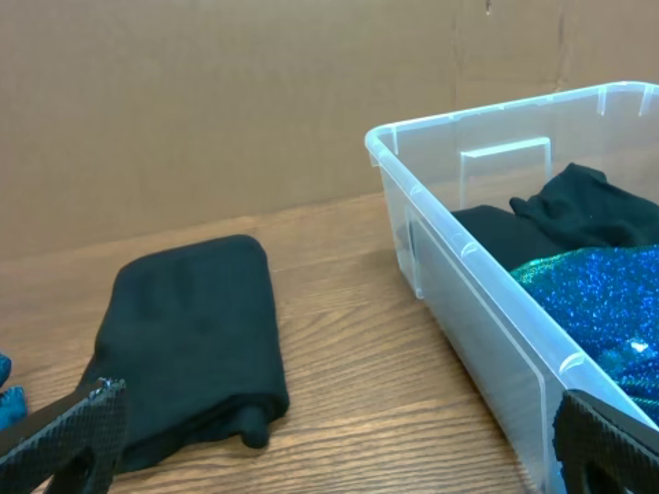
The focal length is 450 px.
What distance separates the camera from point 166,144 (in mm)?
566

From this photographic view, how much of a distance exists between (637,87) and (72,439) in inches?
19.83

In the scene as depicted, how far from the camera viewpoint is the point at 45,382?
14.94 inches

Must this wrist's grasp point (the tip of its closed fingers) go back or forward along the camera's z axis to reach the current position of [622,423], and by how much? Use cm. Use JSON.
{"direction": "back", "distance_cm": 2.1}

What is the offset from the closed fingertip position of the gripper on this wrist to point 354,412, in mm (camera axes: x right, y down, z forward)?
(16, 79, 208)

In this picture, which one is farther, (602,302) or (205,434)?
(205,434)

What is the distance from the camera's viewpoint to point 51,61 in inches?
19.96

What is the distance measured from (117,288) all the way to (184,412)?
0.584 ft

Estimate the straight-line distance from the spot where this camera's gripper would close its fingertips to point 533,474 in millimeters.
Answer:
194

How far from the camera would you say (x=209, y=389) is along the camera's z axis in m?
0.288

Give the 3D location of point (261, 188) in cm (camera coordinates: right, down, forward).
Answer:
(-9.2, -7.9, 61.0)

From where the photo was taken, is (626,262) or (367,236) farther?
(367,236)

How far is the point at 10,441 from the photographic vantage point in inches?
2.64

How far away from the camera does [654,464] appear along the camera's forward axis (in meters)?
0.064

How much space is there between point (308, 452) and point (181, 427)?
0.081m

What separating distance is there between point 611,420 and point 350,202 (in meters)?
0.539

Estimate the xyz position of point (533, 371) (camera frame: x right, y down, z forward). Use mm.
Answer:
(80, 49, 172)

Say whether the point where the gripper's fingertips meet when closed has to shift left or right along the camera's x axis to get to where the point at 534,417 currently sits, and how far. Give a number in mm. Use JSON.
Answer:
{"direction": "right", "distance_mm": 90}

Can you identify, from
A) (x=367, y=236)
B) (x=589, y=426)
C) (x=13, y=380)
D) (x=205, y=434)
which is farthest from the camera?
(x=367, y=236)

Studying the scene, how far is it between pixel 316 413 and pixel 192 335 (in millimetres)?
107

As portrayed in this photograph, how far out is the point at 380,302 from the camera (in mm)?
404

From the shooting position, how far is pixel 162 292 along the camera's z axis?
39.1 centimetres

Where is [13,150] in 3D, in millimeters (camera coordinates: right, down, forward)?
(-386, -118, 548)

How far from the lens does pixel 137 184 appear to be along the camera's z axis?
58.6 centimetres

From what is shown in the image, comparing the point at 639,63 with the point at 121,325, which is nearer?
the point at 121,325

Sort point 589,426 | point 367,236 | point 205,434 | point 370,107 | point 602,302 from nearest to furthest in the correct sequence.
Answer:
point 589,426, point 602,302, point 205,434, point 367,236, point 370,107

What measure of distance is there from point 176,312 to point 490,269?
10.19 inches
